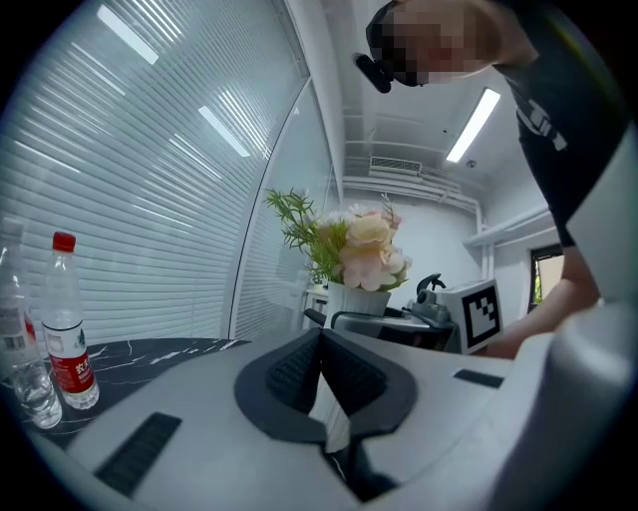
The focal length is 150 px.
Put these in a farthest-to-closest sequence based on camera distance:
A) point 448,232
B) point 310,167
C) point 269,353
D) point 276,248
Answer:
point 448,232 > point 310,167 > point 276,248 > point 269,353

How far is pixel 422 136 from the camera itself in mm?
1850

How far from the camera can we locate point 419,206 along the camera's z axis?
8.692 feet

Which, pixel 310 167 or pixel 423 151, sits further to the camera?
pixel 423 151

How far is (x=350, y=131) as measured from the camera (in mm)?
2261

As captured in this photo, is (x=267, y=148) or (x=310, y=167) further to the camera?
(x=310, y=167)

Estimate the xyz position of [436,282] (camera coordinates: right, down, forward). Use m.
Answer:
(0.655, 0.157, 0.705)

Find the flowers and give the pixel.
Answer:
[364,251]

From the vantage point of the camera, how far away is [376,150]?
2467 millimetres

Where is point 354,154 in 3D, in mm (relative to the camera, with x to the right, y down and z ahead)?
(727, -2019, 2652)

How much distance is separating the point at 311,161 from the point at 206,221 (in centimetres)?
106.8

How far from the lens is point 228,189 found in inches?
18.95

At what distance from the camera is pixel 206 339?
37.0 cm

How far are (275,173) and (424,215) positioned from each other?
3018 mm

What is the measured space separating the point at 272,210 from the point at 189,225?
1.492ft

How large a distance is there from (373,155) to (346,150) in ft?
1.815

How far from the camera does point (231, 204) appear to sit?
513mm

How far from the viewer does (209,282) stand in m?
0.472
